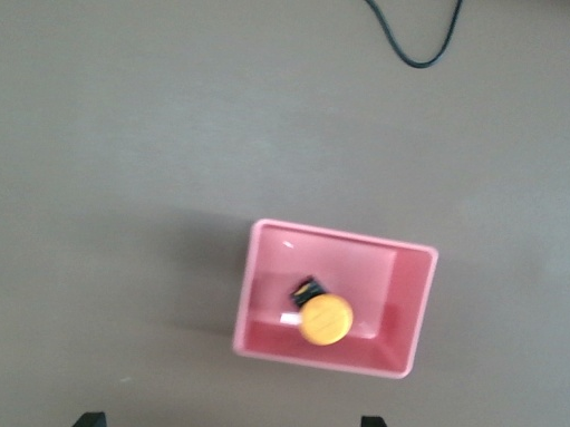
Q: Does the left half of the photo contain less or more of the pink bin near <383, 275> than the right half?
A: less
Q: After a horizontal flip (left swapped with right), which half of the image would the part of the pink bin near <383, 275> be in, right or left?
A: left
